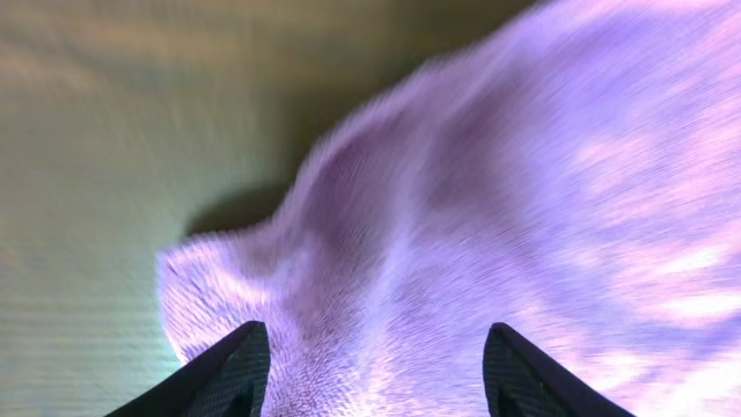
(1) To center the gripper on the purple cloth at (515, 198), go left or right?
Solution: right
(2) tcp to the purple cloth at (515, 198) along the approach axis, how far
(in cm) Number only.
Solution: 5.5
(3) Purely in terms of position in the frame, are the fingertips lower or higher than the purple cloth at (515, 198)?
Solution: lower
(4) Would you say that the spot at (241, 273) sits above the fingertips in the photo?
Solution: yes
